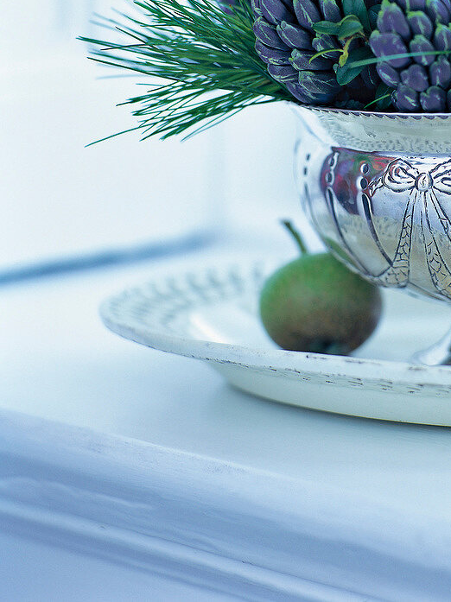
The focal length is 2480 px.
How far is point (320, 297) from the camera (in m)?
0.973
